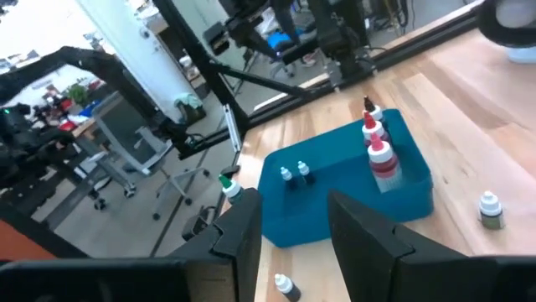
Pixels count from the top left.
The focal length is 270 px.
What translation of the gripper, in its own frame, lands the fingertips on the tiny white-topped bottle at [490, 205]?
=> right: 8.6 inches / down: 3.7 inches / forward: 5.8 inches
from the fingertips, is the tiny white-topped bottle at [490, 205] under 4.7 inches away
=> no
